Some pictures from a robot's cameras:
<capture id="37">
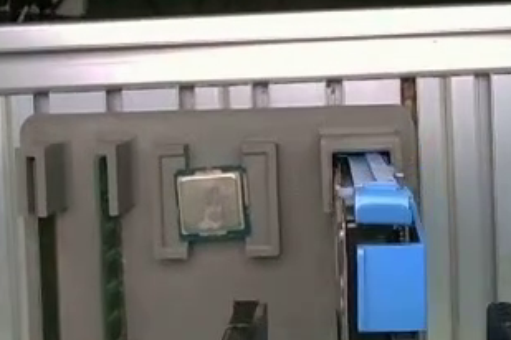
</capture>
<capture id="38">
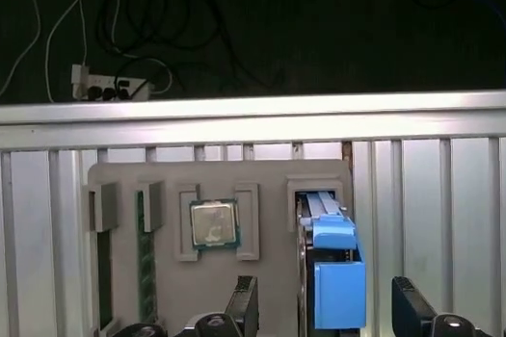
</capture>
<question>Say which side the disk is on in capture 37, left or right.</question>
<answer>right</answer>
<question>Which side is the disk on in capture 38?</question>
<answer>right</answer>
